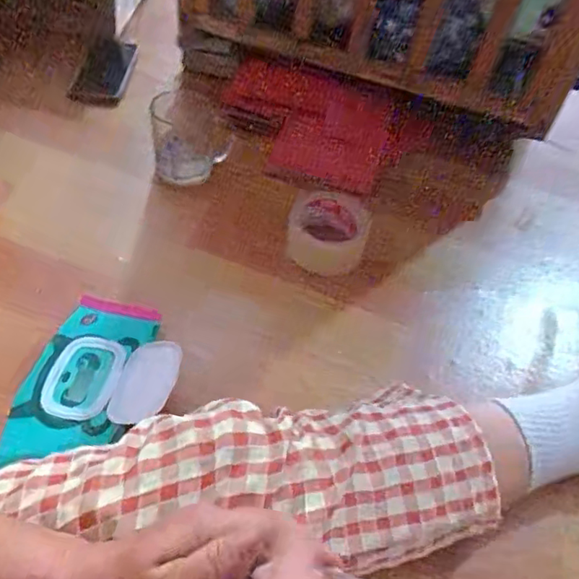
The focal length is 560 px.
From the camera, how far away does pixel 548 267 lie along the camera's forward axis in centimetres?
71.7

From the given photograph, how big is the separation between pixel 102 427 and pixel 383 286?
349 mm

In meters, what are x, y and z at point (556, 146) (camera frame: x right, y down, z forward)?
(0.408, -0.219, 0.853)

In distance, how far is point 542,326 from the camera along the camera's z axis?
0.65 meters

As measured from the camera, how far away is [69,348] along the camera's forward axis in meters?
0.53

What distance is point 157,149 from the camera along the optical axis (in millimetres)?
743

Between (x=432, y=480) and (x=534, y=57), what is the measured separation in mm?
443

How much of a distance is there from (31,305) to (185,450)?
349 millimetres

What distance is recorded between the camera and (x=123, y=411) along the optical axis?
19.37 inches

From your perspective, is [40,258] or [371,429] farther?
[40,258]

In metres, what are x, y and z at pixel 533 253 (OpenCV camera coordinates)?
(0.319, -0.048, 0.728)

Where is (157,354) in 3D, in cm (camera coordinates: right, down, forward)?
(-12.2, 6.1, 51.8)

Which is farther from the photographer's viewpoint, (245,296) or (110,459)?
(245,296)

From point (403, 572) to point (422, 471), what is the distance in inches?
3.54

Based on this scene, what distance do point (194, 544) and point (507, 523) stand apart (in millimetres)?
339

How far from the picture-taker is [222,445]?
0.37 metres

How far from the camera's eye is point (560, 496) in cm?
51.5

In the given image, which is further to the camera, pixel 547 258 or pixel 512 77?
pixel 547 258

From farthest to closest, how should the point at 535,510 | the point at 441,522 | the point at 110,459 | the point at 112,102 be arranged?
the point at 112,102 > the point at 535,510 > the point at 441,522 > the point at 110,459

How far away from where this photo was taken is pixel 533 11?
50.3 centimetres

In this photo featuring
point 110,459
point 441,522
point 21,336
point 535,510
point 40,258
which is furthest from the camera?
point 40,258

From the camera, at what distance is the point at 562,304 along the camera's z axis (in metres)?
0.67

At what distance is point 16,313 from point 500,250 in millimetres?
585
